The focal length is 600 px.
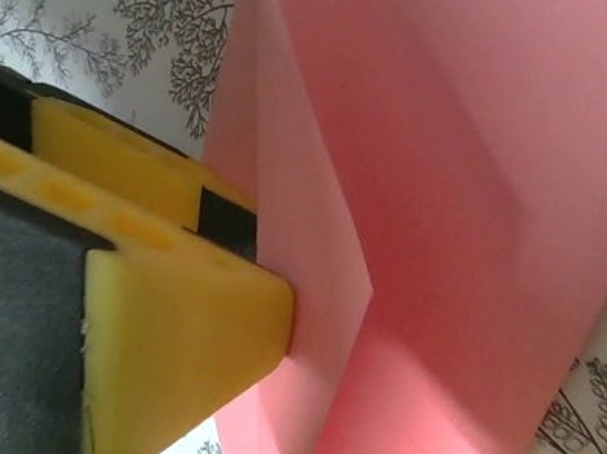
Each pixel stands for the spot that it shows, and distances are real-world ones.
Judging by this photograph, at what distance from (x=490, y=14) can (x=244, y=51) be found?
0.058 metres

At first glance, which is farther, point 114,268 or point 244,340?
point 244,340

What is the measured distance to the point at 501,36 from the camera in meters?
0.100

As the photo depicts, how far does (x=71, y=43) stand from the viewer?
193 millimetres

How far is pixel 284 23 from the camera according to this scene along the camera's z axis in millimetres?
126

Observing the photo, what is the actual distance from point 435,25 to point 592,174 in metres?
0.037

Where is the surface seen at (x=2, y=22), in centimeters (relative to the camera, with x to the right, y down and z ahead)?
(-11.5, -7.8, 22.7)

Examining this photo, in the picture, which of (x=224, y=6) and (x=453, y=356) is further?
(x=224, y=6)

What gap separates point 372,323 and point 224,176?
0.174 ft

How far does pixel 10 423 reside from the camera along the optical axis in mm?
74

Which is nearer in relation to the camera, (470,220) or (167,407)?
(167,407)

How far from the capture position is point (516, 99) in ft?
0.326

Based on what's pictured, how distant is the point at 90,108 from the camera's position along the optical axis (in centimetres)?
14.2

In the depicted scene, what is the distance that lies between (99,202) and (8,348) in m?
0.026

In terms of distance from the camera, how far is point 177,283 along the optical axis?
7.9 cm

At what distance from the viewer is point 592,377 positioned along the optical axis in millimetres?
93

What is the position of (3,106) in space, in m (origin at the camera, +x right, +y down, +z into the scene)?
(-0.062, -0.025, 0.122)

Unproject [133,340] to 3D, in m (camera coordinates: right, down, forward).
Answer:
(-0.022, 0.015, 0.075)

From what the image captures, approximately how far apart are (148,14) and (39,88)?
43 millimetres

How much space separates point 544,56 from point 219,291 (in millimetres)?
61

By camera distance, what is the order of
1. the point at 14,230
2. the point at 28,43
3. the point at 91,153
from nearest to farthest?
the point at 14,230 < the point at 91,153 < the point at 28,43

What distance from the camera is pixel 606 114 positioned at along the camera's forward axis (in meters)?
0.091

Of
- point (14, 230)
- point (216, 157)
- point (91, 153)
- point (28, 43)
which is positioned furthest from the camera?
point (28, 43)
